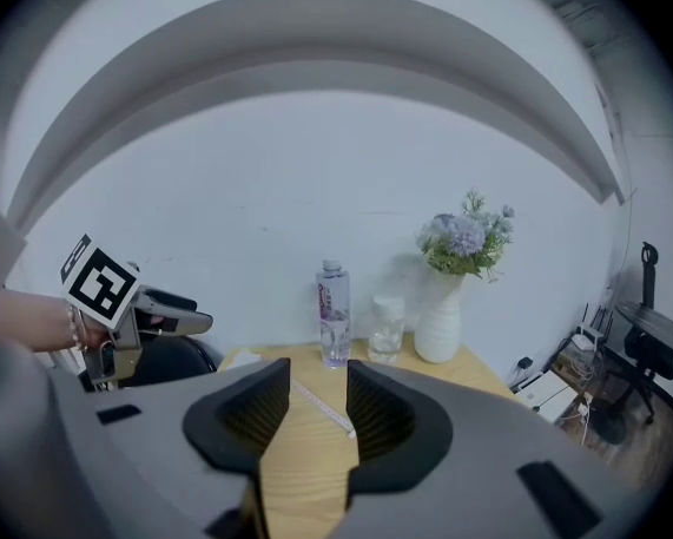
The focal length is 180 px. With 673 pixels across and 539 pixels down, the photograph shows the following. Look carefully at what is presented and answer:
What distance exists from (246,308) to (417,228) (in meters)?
0.448

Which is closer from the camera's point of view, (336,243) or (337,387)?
(337,387)

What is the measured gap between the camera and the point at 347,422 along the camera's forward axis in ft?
0.756

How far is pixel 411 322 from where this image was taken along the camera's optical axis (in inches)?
17.91

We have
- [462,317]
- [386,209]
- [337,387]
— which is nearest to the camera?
[337,387]

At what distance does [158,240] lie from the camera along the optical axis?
0.322 m

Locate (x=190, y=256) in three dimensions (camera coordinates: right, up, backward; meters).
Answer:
(-0.347, 0.035, -0.346)

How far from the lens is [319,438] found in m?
0.205

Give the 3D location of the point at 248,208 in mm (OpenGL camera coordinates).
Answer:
(-186, 133, -342)

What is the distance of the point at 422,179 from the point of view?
37.3 centimetres

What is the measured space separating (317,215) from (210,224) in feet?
0.796

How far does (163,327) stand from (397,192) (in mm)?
473

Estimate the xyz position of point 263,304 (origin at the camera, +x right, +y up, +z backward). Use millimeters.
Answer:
(-172, -83, -394)

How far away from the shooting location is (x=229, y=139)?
29.8cm

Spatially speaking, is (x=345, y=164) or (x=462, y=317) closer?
(x=345, y=164)

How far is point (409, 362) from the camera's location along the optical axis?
1.163ft

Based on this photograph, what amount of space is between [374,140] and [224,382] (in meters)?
0.453

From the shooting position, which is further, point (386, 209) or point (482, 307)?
point (482, 307)

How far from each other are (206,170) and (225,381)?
431 mm

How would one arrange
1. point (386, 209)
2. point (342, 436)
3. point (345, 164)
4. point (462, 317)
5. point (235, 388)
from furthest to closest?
point (462, 317) → point (386, 209) → point (345, 164) → point (342, 436) → point (235, 388)

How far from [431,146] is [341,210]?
10.85 inches

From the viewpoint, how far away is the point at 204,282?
1.192ft

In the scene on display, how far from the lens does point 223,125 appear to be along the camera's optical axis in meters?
0.286
